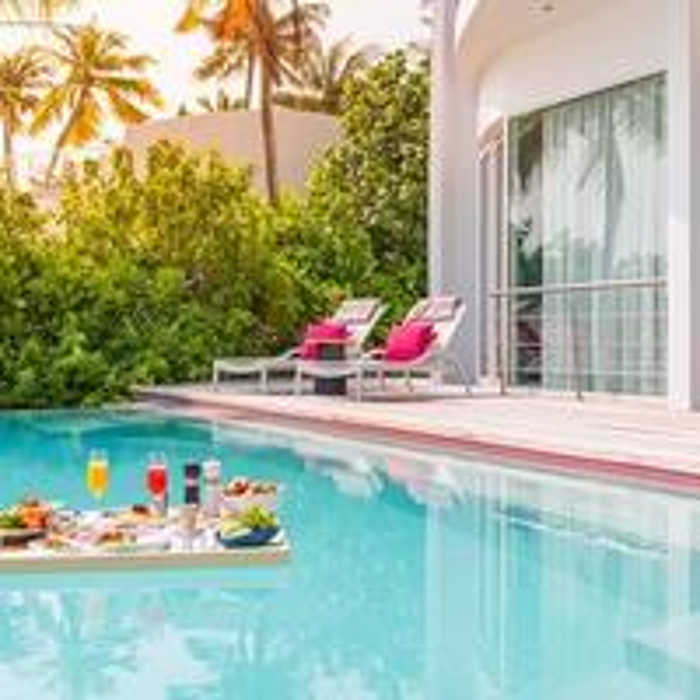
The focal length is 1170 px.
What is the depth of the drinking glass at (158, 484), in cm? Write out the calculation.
Opposite edges: (157, 454), (159, 515)
Actual size ≈ 27.4 cm
Apparent size = √((159 − 157)² + (515 − 454)²) = 61 px
Depth = focal length × actual size / apparent size = 1170 × 27.4 / 61 = 525.5 cm
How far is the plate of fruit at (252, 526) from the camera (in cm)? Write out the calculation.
Opposite edges: (217, 530), (281, 530)
Actual size ≈ 25.3 cm
Apparent size = 281 − 217 = 64 px
Depth = focal length × actual size / apparent size = 1170 × 25.3 / 64 = 462.5 cm
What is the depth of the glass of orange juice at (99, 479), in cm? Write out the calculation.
Opposite edges: (98, 450), (98, 501)
Actual size ≈ 23.7 cm
Apparent size = 501 − 450 = 51 px
Depth = focal length × actual size / apparent size = 1170 × 23.7 / 51 = 543.7 cm
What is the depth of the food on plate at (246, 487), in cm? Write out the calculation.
Opposite edges: (222, 487), (277, 487)
Actual size ≈ 25.0 cm
Apparent size = 277 − 222 = 55 px
Depth = focal length × actual size / apparent size = 1170 × 25.0 / 55 = 531.8 cm
